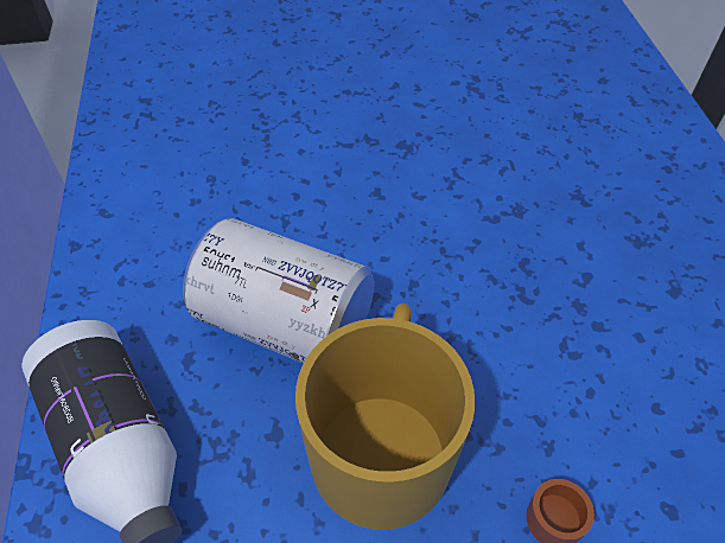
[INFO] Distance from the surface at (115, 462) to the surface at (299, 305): 5 inches
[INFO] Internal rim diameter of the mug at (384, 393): 3 inches
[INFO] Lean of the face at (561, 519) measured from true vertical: 90°
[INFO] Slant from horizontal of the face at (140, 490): 36°
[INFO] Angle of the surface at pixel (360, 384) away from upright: 2°
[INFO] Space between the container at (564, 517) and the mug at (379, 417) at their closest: 2 inches
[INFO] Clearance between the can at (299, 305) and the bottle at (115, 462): 2 inches
